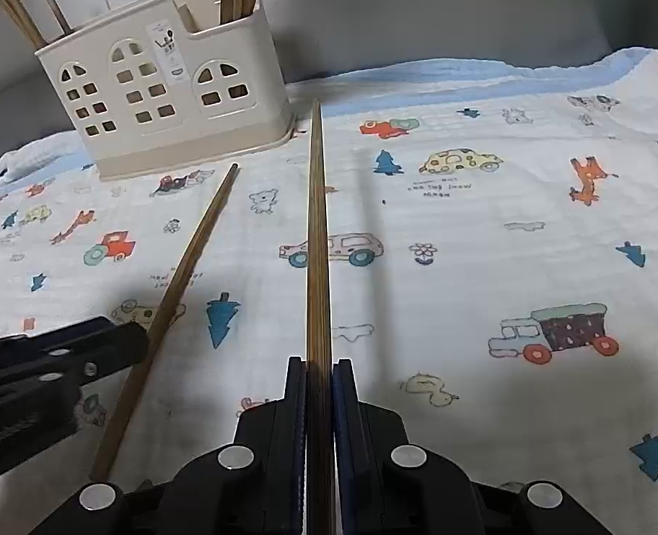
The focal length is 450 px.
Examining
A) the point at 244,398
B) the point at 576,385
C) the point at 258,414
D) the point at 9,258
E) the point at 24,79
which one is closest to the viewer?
the point at 258,414

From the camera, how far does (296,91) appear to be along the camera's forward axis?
0.40 meters

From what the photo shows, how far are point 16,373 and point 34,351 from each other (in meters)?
0.05

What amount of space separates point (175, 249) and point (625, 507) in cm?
27.1

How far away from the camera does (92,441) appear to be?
0.574 ft

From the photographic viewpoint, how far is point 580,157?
25.4cm

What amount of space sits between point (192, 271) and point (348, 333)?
0.346 feet

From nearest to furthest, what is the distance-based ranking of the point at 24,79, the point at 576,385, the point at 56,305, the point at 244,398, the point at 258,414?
the point at 258,414 → the point at 576,385 → the point at 244,398 → the point at 56,305 → the point at 24,79

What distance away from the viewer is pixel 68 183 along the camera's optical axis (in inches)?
15.65

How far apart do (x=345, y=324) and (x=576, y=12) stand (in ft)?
1.30

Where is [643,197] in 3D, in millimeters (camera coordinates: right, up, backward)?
(189, 41, -215)

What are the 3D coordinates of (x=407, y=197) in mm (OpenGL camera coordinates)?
(47, 41, -259)

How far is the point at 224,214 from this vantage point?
283 mm

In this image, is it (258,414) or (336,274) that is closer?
(258,414)

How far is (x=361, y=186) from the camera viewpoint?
0.28 metres

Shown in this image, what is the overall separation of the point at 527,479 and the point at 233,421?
11.7cm

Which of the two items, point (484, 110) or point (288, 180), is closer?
point (288, 180)

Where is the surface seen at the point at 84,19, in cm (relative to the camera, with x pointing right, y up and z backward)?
(-27.2, 27.7, -38.5)

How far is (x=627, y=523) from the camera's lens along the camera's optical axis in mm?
107

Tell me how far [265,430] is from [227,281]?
15.2 cm

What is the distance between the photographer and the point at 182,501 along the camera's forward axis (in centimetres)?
6.5

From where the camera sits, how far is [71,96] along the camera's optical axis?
0.32 metres

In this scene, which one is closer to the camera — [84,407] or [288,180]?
[84,407]
